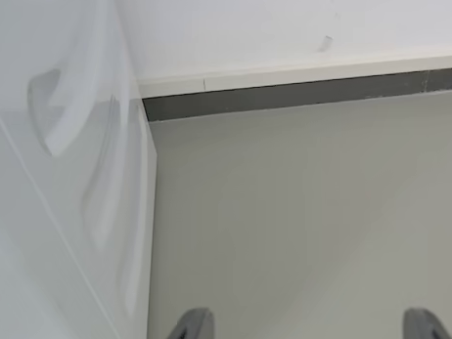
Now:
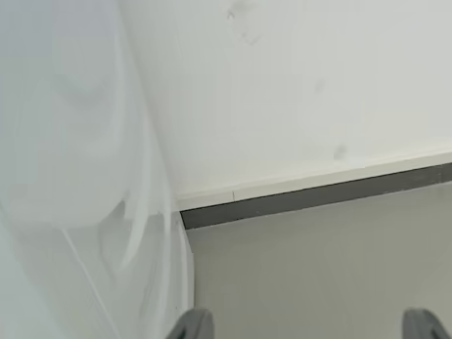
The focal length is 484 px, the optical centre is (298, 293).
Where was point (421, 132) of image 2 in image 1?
[416, 29]
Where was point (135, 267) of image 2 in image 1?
[78, 147]
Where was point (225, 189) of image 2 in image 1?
[194, 77]
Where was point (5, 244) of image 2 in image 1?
out of view
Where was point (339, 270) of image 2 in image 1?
[315, 178]
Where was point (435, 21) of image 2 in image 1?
out of view
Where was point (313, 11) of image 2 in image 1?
out of view
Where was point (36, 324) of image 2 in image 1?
out of view
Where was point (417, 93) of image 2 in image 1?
out of view
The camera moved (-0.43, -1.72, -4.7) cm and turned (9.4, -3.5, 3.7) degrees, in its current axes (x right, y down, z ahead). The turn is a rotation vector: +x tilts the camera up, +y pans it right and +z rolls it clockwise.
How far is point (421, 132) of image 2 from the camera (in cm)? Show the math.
In image 1: (416, 29)
Lens distortion: small
With the camera's turn undone = (416, 29) rotated by (-9.4, 3.5, -3.7) degrees = (424, 114)
Shift in y = 114 - 132 = -18 px
Pixels from centre = 114 - 293 = -179 px
Depth = (focal length * move down - pixels from centre * move ahead) / shift = (484 * (-1.72) - (-179) * (-4.7)) / (-18) = (-832.48 - 841.3) / (-18) = -1673.78 / (-18) = 93.0 cm
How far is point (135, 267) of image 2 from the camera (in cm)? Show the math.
In image 1: (78, 147)
Lens distortion: small
With the camera's turn undone = (78, 147) rotated by (-9.4, 3.5, -3.7) degrees = (113, 245)
Shift in x = 113 - 135 = -22 px
Pixels from centre = 113 - 298 = -185 px
Depth = (focal length * move right - pixels from centre * move ahead) / shift = (484 * (-0.43) - (-185) * (-4.7)) / (-22) = (-208.12 - 869.5) / (-22) = -1077.62 / (-22) = 49.0 cm
